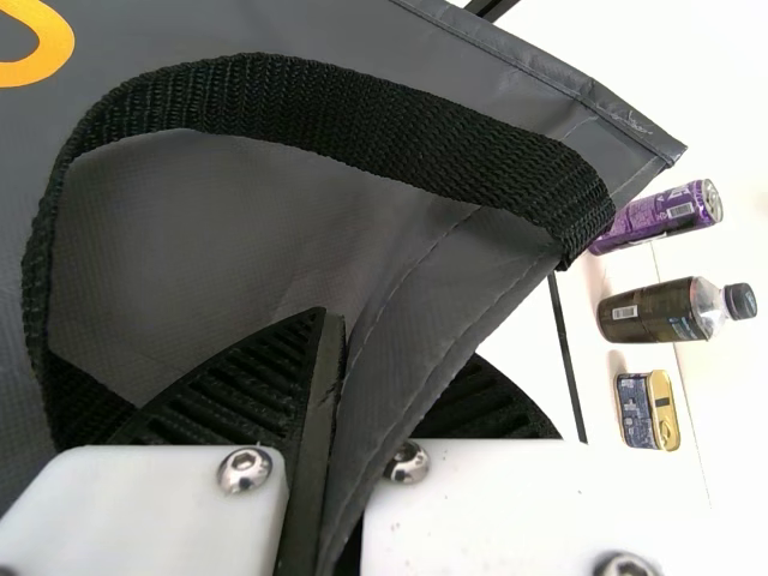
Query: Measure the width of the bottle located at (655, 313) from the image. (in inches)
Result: 2.9 inches.
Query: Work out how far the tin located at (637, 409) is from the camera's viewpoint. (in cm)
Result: 58.7 centimetres.
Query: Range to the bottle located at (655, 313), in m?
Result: 0.561 metres.
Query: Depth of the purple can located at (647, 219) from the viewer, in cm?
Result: 56.8 centimetres.
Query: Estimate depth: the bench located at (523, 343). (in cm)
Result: 51.6 centimetres.
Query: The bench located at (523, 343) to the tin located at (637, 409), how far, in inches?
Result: 8.0 inches.
